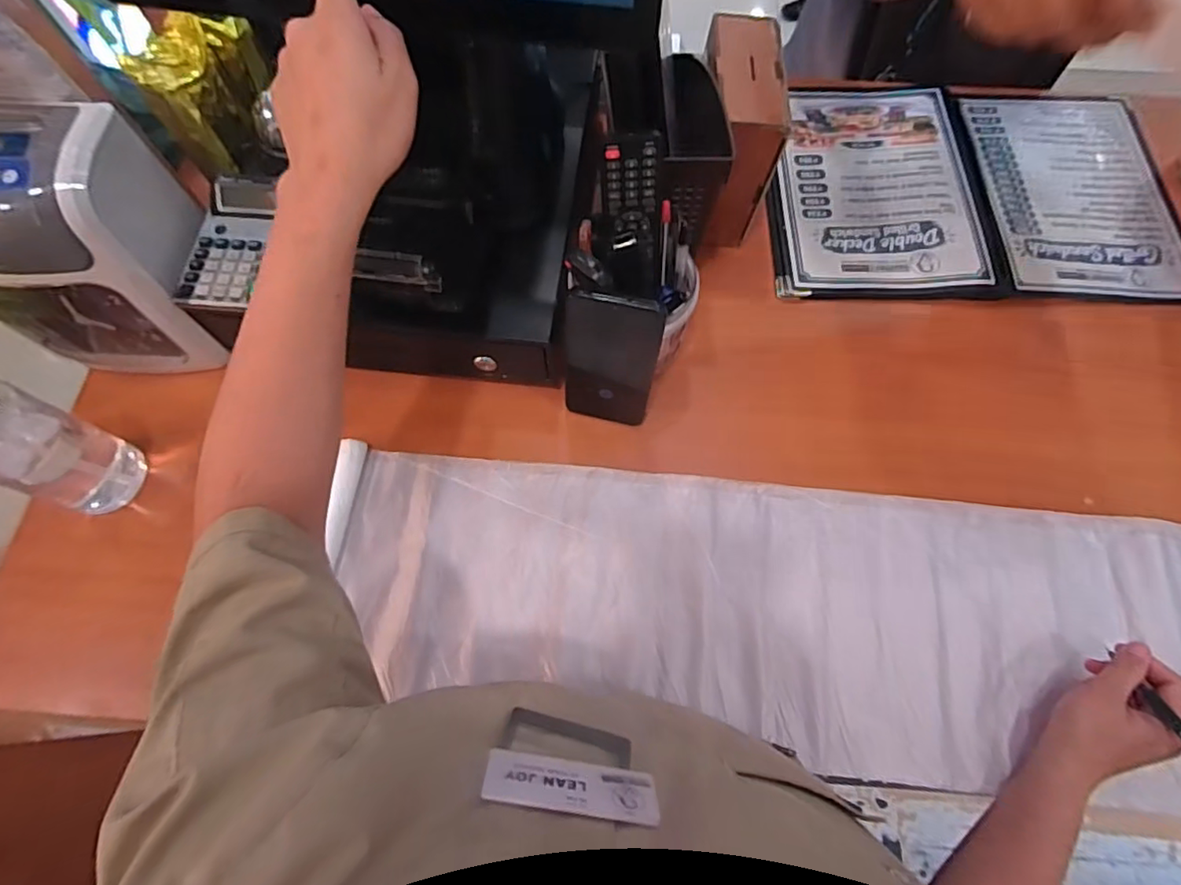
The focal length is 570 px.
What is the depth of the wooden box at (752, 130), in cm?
59.4
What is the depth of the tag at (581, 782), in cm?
24.6
